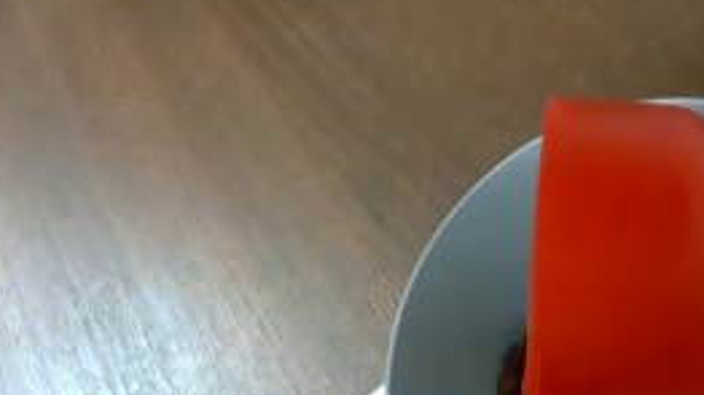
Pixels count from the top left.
### Checking: how far is point (178, 14) from point (159, 162), in millimetres?
95

### What's the depth to point (159, 162), in millimetres?
442

### Give the depth of point (49, 60) relative to the camera. Give it in millimetres.
543

### For point (447, 143) and point (245, 184), which is farther from the camera?
point (245, 184)

### Now find how far point (9, 313) is from point (447, 143). Give it in millimetres.
237

### Work out how far point (9, 313) is from the camera's viewpoint. Give it in millimetres.
454

### For my depth test, please say which of point (450, 356) and point (178, 14) is the farther object.
point (178, 14)

### Using depth, how far is point (450, 356) from point (49, 60), in millimetres?
395

